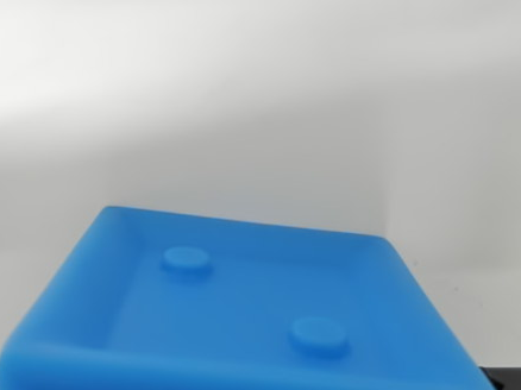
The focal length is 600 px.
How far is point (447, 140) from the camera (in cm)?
10.7
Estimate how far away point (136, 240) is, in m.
0.09
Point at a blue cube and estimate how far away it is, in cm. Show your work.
Pixel: (200, 360)
Edges: (1, 356), (468, 356)
Size in pixels = 468 − 1 = 467 px
True size ≈ 5.6 cm
Distance from the camera = focal length × true size ÷ size in pixels = 600 × 5.6 ÷ 467 = 7.2 cm
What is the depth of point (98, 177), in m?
0.11
